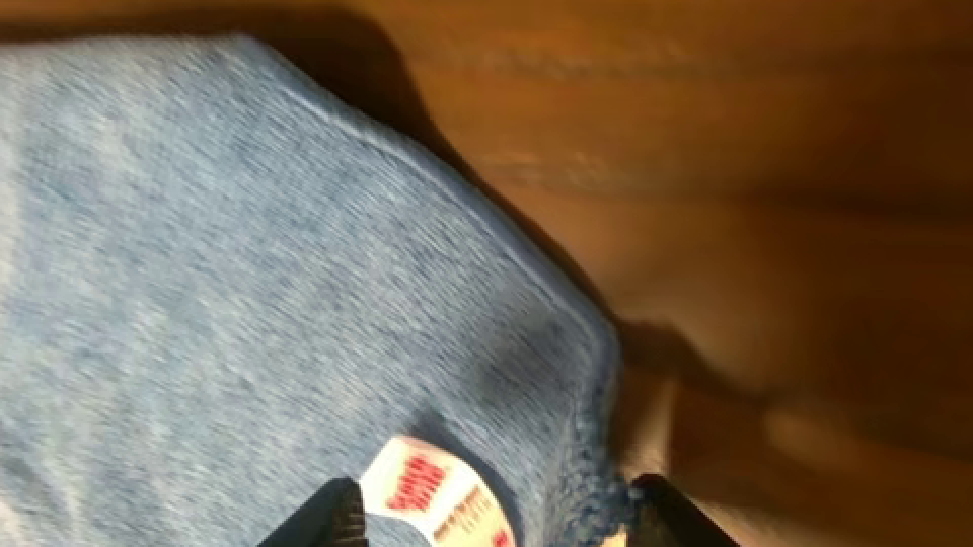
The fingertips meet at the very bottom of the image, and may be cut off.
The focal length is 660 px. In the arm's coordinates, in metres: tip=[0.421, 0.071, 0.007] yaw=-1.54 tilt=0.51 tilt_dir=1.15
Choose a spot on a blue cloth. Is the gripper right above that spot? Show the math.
Blue cloth: pixel (191, 290)
Spot straight below the gripper: (526, 485)
Error right in the picture ≈ -0.079 m
Error up in the picture ≈ 0.024 m
Picture right, in the arm's axes = (cos(yaw), sin(yaw)) = (cos(-1.54), sin(-1.54)) = (0.031, -1.000)
Picture up, in the arm's axes = (-sin(yaw), cos(yaw)) = (1.000, 0.031)
Move = error right * picture right + error up * picture up = -0.079 * (0.031, -1.000) + 0.024 * (1.000, 0.031) = (0.022, 0.080) m
Goal = tip + move = (0.421, 0.071) + (0.022, 0.080) = (0.443, 0.151) m
Length of the move = sqrt(0.022^2 + 0.080^2) = 0.083 m
Lined up (within 0.02 m)? 0.083 >= 0.02, so no
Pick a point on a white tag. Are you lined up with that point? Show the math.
White tag: pixel (420, 483)
Spot straight below the gripper: (526, 485)
Error right in the picture ≈ -0.019 m
Error up in the picture ≈ -0.003 m
Picture right, in the arm's axes = (cos(yaw), sin(yaw)) = (cos(-1.54), sin(-1.54)) = (0.031, -1.000)
Picture up, in the arm's axes = (-sin(yaw), cos(yaw)) = (1.000, 0.031)
Move = error right * picture right + error up * picture up = -0.019 * (0.031, -1.000) + (-0.003) * (1.000, 0.031) = (-0.004, 0.019) m
Goal = tip + move = (0.421, 0.071) + (-0.004, 0.019) = (0.417, 0.090) m
Length of the move = sqrt((-0.004)^2 + 0.019^2) = 0.019 m
Lined up (within 0.02 m)? 0.019 < 0.02, so yes
